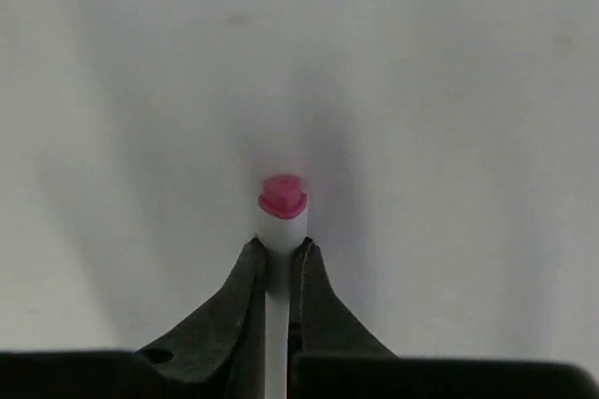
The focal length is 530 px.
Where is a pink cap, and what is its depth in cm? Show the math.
Location: (284, 199)
Opposite edges: (260, 196), (306, 196)
Size in pixels = 306 − 260 = 46 px
Physical size ≈ 1.2 cm
Depth = focal length × physical size / size in pixels = 530 × 1.2 / 46 = 13.8 cm
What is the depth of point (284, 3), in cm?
12.3
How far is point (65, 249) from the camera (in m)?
0.153
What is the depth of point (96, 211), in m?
0.148
